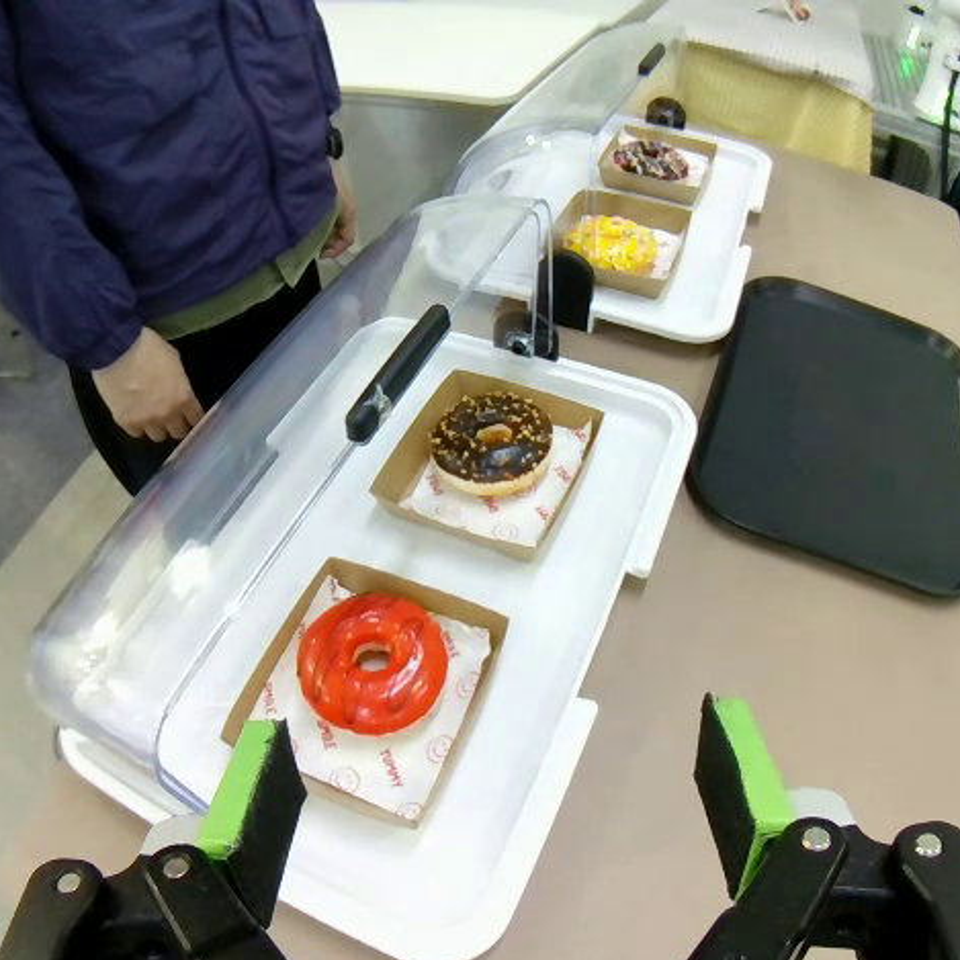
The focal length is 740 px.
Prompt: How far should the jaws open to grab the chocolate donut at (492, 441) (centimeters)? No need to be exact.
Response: 9 cm

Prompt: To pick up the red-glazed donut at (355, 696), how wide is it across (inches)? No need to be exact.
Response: 3 in

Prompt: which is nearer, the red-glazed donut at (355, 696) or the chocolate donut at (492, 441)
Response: The red-glazed donut

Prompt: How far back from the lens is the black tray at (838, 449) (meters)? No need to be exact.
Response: 0.57 m

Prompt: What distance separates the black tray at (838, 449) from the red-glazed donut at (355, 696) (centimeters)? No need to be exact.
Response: 44 cm

